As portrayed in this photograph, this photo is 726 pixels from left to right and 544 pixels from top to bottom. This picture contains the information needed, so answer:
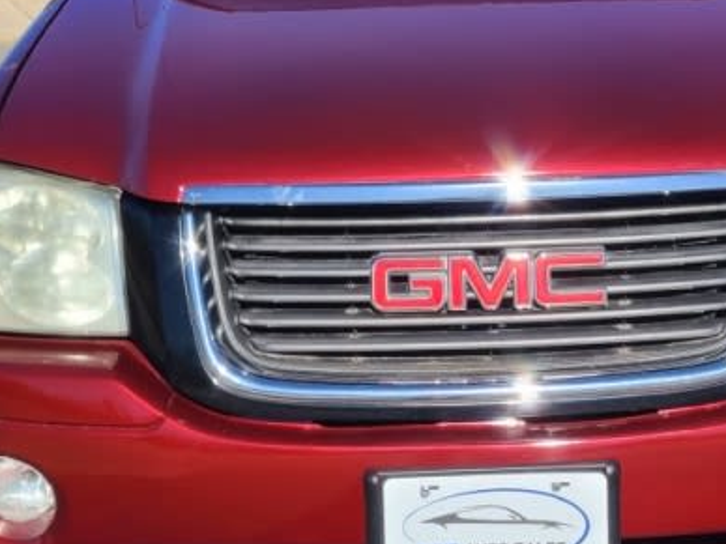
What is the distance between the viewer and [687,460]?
223cm

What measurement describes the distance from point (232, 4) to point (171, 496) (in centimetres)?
104

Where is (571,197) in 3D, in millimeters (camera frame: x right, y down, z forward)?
(308, -110, 2236)

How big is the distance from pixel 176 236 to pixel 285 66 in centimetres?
41

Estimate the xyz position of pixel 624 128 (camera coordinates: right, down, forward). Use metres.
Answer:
(0.40, -0.22, 2.29)

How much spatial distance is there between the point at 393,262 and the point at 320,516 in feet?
1.28

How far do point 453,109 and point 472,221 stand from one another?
0.21 m

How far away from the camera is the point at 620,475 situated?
223 centimetres

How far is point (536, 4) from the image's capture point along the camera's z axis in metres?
2.79

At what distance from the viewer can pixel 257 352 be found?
2335 millimetres

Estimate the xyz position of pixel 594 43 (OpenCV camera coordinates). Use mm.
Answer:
(396, -392, 2585)

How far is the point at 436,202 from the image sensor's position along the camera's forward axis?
2252 millimetres

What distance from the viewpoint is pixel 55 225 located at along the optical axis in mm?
2428

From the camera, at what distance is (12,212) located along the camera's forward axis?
2460 millimetres

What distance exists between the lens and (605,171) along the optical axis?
224 cm

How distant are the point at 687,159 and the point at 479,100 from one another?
1.13ft

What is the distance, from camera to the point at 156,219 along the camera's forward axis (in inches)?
92.0

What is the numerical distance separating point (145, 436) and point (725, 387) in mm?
866
